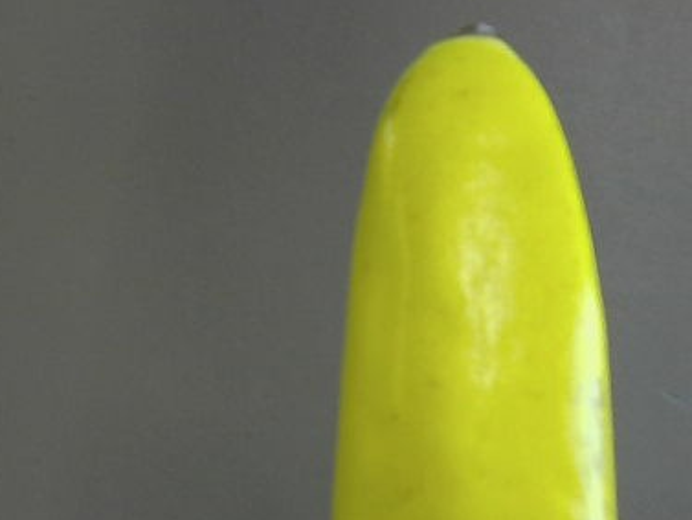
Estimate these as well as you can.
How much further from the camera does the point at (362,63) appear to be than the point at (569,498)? ~28.0 centimeters
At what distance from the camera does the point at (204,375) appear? ~35.9 centimeters
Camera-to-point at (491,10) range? ~39.6 centimeters
